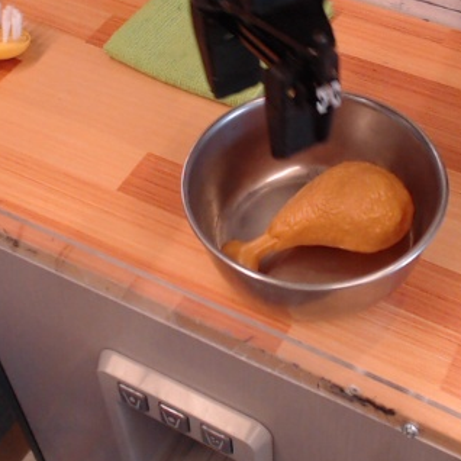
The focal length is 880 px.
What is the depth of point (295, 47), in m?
0.342
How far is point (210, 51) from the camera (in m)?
0.398
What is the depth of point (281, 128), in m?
0.358
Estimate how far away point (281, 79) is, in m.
0.339
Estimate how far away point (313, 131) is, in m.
0.376
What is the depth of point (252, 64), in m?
0.415
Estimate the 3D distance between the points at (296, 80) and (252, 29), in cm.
3.8
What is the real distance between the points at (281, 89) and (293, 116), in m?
0.015
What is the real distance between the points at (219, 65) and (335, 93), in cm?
8.0
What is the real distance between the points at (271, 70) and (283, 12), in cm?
2.3
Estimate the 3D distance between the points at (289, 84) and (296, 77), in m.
0.004
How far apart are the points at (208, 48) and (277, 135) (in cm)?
5.8
